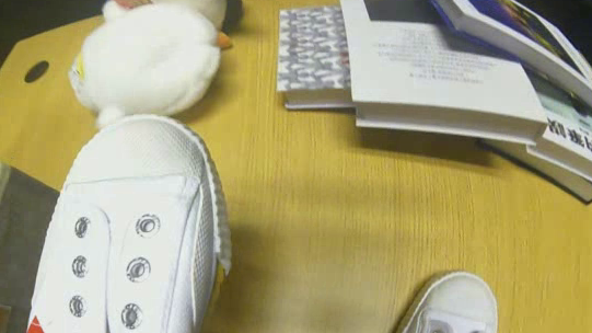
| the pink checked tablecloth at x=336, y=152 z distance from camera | Not found |
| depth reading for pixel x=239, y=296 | 29.5cm |
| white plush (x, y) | x=147, y=62 |
